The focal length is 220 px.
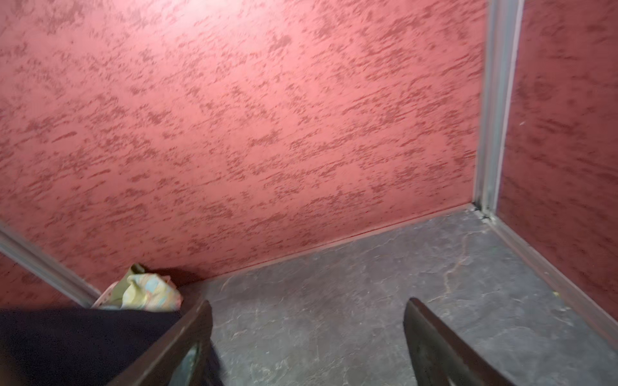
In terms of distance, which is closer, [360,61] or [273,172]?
[360,61]

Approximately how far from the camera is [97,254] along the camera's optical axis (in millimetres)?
629

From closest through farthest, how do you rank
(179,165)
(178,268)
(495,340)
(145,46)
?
(495,340) < (145,46) < (179,165) < (178,268)

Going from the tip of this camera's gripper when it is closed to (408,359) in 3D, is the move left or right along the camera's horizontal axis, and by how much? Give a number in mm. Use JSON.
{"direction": "right", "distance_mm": 171}

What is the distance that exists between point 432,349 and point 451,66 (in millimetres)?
487

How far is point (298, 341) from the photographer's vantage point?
439mm

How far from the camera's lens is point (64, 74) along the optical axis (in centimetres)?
38.8

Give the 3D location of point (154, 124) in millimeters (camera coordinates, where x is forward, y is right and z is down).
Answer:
(437, -305, -120)

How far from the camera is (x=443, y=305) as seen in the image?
39.8cm

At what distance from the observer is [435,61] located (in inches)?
15.88

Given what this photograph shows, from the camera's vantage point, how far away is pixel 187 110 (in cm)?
42.7

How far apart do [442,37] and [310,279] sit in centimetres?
54.1

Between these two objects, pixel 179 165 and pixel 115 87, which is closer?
pixel 115 87

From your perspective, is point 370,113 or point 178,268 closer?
point 370,113

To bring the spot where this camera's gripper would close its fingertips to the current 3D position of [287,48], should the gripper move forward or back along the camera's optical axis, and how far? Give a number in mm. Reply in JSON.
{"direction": "forward", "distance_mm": 286}

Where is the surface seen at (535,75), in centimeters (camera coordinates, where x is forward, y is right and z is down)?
(35.2, 37.5, -17.1)

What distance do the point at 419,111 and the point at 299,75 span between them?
0.838ft

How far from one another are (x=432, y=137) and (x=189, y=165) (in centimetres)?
54.3

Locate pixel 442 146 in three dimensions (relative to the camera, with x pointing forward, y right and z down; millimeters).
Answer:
(490, 311, -87)

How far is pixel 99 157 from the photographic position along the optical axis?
472 millimetres

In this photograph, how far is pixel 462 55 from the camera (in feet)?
1.315

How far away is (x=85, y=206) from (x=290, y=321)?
570 mm

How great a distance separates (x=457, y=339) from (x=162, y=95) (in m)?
0.511

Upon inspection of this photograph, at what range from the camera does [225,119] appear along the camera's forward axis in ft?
1.434

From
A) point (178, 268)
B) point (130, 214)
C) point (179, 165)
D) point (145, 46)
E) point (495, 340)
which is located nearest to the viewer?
point (495, 340)

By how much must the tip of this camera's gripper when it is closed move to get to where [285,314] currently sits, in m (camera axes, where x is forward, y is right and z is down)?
(0.397, -0.043, 0.220)

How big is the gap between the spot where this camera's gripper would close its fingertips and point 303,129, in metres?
0.397
